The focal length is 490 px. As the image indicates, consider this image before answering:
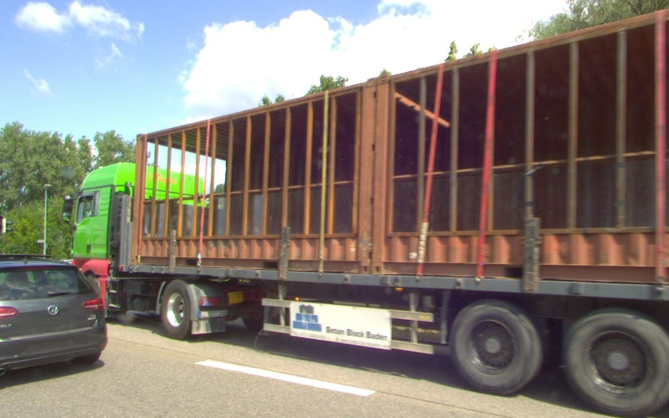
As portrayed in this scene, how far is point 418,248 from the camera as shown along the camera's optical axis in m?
6.07

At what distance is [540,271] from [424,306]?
1.53 meters

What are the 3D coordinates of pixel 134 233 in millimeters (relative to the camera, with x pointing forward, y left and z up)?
(10186, 4007, -495)

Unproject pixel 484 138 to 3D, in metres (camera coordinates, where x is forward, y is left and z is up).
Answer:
(8.15, -2.52, 1.14)

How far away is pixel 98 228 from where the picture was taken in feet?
37.9

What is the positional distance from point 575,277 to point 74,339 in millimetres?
5791

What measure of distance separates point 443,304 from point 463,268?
2.16 feet

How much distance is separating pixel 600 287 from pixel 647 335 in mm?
582

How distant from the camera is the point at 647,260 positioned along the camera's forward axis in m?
4.45

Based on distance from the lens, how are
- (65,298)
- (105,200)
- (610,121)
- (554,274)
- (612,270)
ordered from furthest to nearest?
(105,200) → (610,121) → (65,298) → (554,274) → (612,270)

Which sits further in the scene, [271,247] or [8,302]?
[271,247]

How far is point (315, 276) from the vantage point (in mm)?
7039

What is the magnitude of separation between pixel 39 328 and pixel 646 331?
21.2 feet

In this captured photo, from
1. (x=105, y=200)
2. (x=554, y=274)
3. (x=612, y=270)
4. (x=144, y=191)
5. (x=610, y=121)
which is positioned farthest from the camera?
(x=105, y=200)

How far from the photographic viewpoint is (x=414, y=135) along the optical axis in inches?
354

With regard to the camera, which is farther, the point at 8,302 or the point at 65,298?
the point at 65,298

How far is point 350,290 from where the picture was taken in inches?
288

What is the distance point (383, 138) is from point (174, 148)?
15.7 feet

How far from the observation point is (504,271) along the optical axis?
533 cm

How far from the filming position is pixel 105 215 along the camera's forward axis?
11.4 m

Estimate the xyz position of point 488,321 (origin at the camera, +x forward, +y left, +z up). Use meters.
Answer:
(5.39, -1.76, -1.23)

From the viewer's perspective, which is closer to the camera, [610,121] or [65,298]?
[65,298]

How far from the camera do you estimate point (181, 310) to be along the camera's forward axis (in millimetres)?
9244
